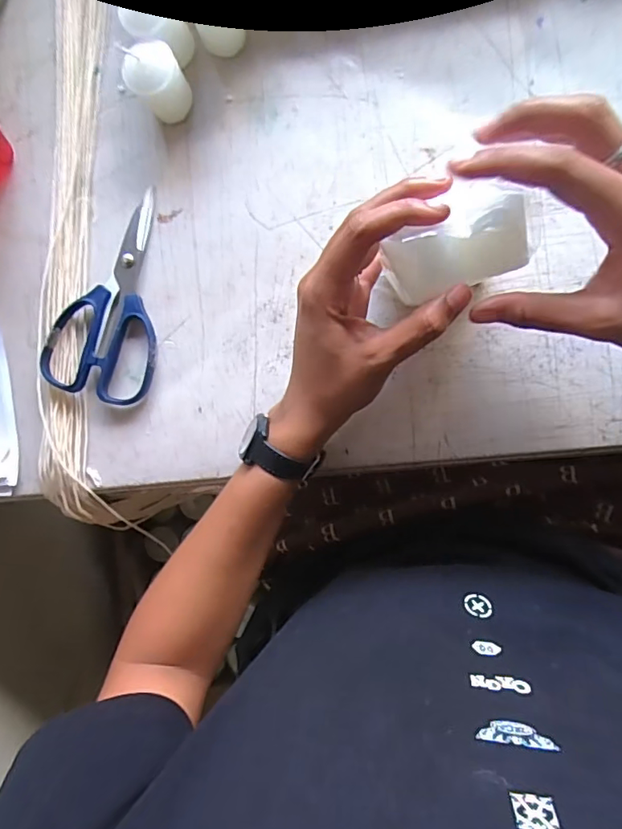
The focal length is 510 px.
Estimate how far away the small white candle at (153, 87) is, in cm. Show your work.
Opposite edges: (135, 44), (177, 124)
Real span across the view ≈ 6.6 cm
Span in pixels = √((177 - 135)² + (124 - 44)²) = 90 px
Distance = focal length · real span / span in pixels = 510 · 6.6 / 90 = 37.4 cm
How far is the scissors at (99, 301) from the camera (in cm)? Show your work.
Opposite edges: (153, 197), (96, 394)
Real span across the view ≈ 15.8 cm
Span in pixels = √((153 - 96)² + (394 - 197)²) = 205 px
Distance = focal length · real span / span in pixels = 510 · 15.8 / 205 = 39.3 cm
